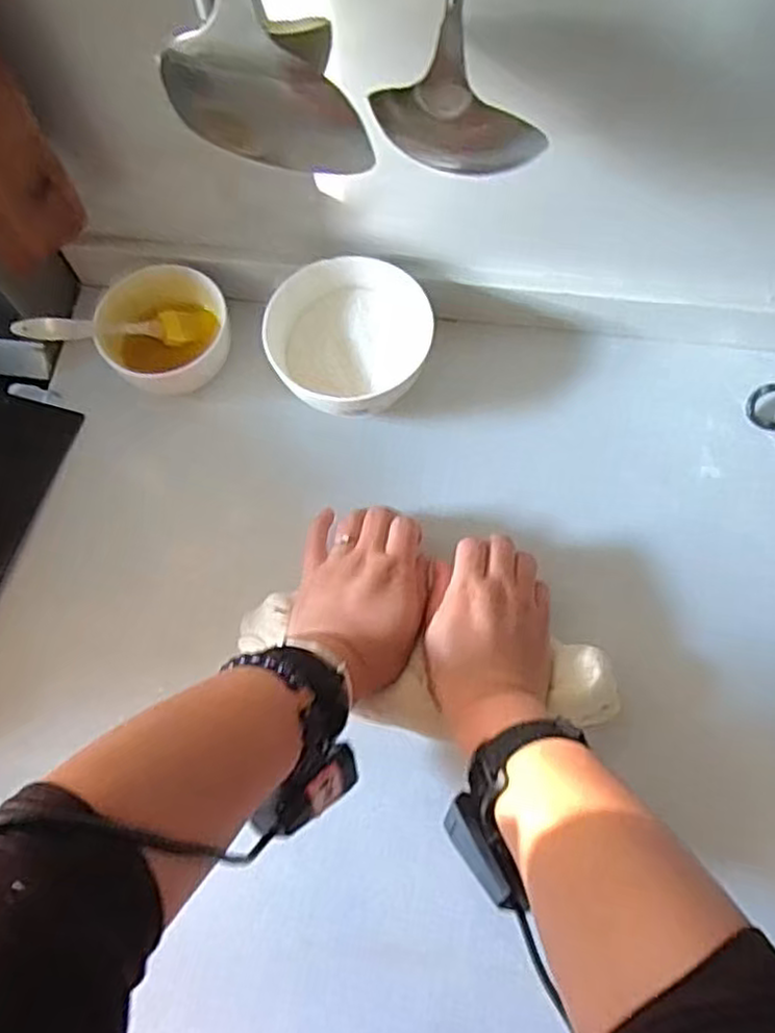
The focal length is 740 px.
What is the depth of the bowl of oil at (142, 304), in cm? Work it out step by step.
Edges: (93, 340), (231, 340)
True size across the line of sight ≈ 11.5 cm
Apparent size = 231 - 93 = 138 px
Distance = focal length · true size / apparent size = 740 · 11.5 / 138 = 61.7 cm
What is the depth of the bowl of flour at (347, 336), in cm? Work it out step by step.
Edges: (260, 333), (435, 333)
True size across the line of sight ≈ 14.0 cm
Apparent size = 435 - 260 = 175 px
Distance = focal length · true size / apparent size = 740 · 14.0 / 175 = 59.2 cm
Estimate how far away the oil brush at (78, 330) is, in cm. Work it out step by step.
Edges: (13, 334), (220, 324)
True size across the line of sight ≈ 16.9 cm
Apparent size = √((220 - 13)² + (334 - 324)²) = 207 px
Distance = focal length · true size / apparent size = 740 · 16.9 / 207 = 60.4 cm
